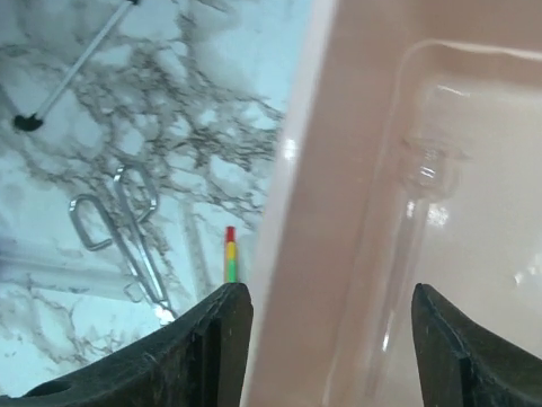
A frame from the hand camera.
Depth comparison between the tweezers at (x=134, y=229) and the spot at (x=171, y=342): which is farther?
=> tweezers at (x=134, y=229)
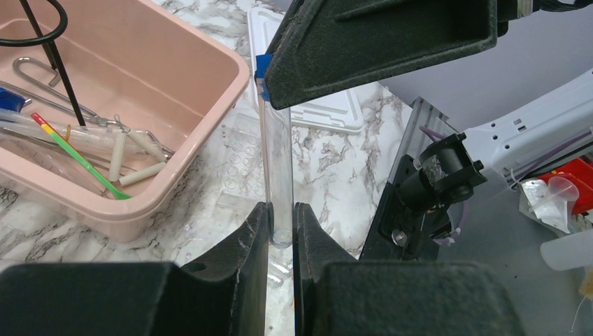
Depth comparison between the spot at (x=125, y=125) and the spot at (x=577, y=165): which is farther?
=> spot at (x=577, y=165)
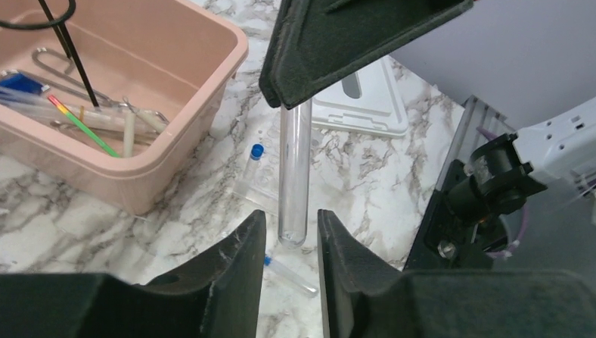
Depth comparison between the spot at (x=315, y=301) and the spot at (x=558, y=216): which is farther?
=> spot at (x=558, y=216)
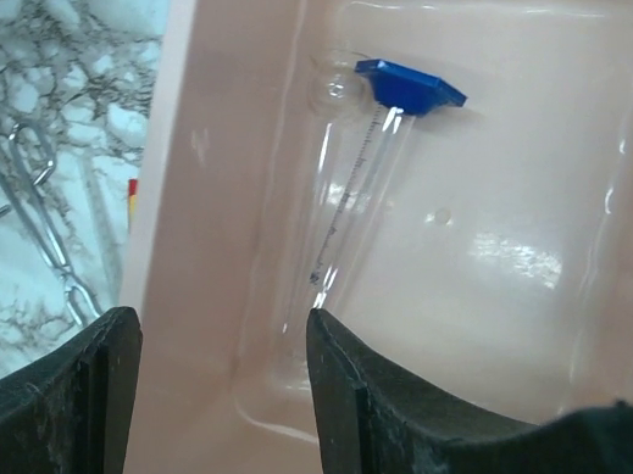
Depth comparison between the spot at (x=60, y=397) and the pink tub at (x=195, y=200): which is farther?
=> pink tub at (x=195, y=200)
